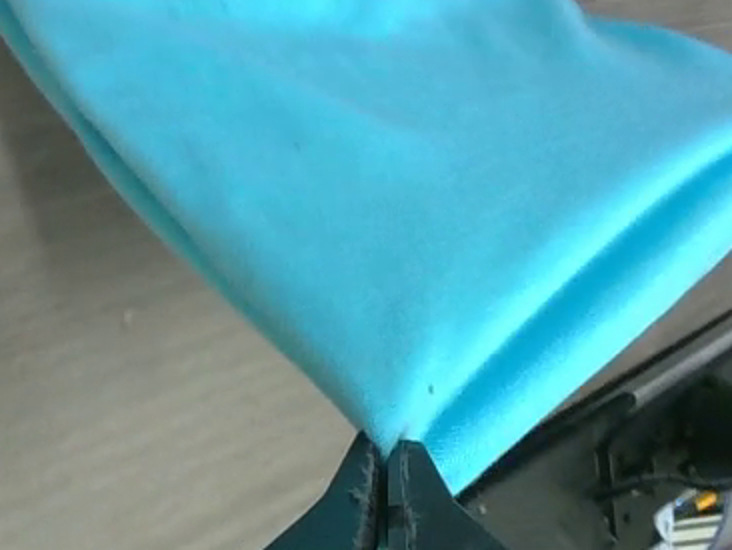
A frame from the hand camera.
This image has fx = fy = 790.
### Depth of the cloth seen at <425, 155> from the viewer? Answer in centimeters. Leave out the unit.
20.5

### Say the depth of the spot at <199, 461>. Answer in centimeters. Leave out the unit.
28.3

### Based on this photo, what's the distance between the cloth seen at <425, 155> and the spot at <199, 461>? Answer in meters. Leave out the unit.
0.147

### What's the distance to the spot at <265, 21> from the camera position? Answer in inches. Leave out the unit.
10.0

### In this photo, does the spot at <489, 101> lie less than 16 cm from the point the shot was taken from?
No.

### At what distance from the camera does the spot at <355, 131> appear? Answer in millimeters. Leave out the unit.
206

